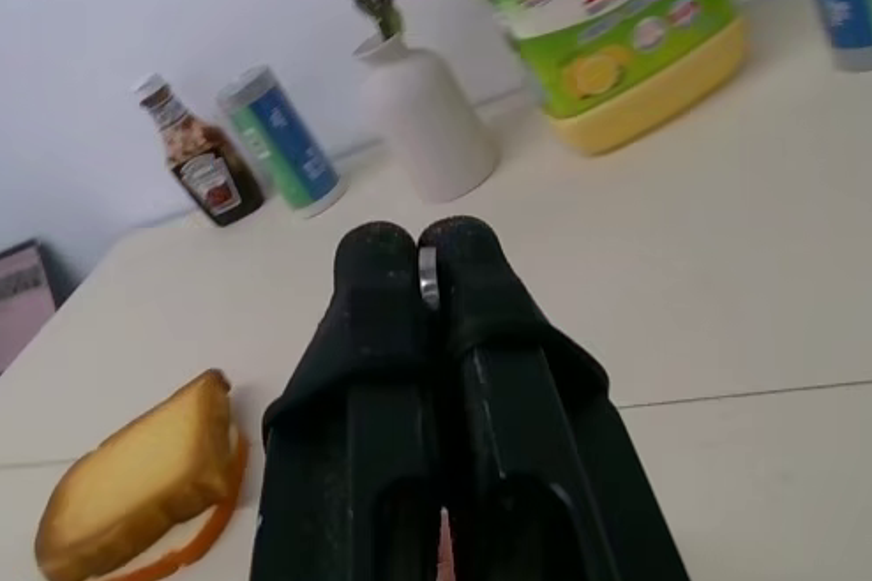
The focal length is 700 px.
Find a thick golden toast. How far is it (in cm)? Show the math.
Position in the image: (157, 474)
Edges: (35, 556), (230, 425)
Apparent span = √((230 - 35)² + (556 - 425)²) = 235 px
True span ≈ 13.8 cm
Depth = focal length · true span / apparent span = 700 · 13.8 / 235 = 41.1 cm
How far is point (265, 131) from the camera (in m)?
0.649
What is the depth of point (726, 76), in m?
0.486
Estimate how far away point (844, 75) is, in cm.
42.5
